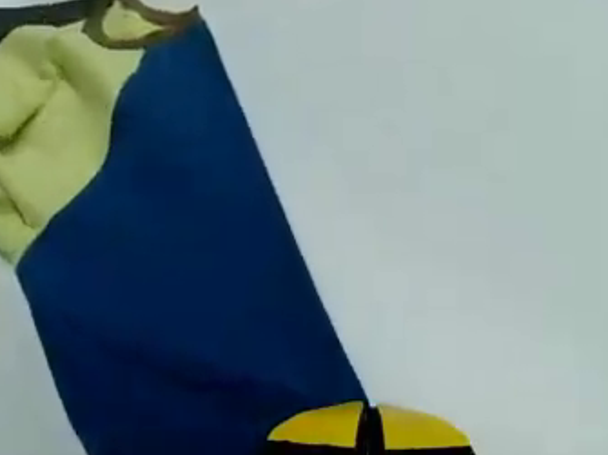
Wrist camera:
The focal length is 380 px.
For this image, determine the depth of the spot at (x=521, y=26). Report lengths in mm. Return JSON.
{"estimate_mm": 271}

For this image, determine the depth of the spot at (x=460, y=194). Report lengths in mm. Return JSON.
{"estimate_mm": 181}

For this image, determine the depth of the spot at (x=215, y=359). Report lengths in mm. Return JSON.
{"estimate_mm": 140}

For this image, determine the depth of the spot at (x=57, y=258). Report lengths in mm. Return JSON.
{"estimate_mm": 157}

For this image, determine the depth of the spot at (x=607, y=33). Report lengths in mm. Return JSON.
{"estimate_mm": 292}

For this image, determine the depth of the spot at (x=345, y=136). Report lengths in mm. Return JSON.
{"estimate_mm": 199}

